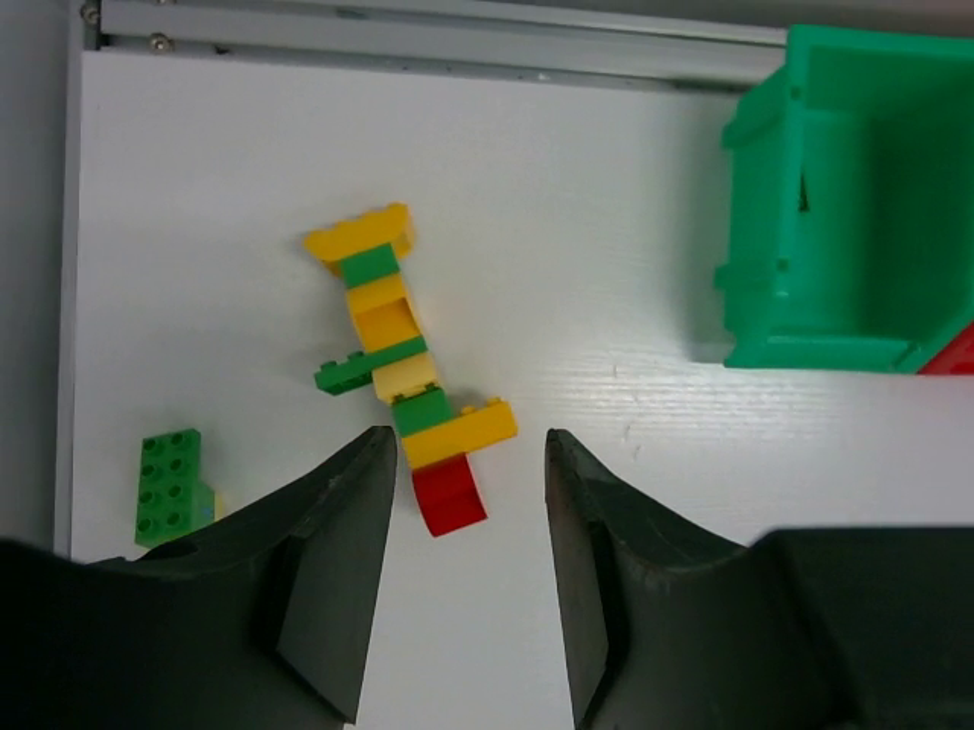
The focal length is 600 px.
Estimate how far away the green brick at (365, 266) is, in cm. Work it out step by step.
Actual size ≈ 3.1 cm
Edges: (341, 275), (394, 257)
Size in pixels = sqrt((394 - 341)^2 + (275 - 257)^2) = 56 px
Depth = focal length * actual size / size in pixels = 600 * 3.1 / 56 = 33.2 cm
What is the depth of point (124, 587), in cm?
4.4
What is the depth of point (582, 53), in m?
0.39
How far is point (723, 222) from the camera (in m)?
0.38
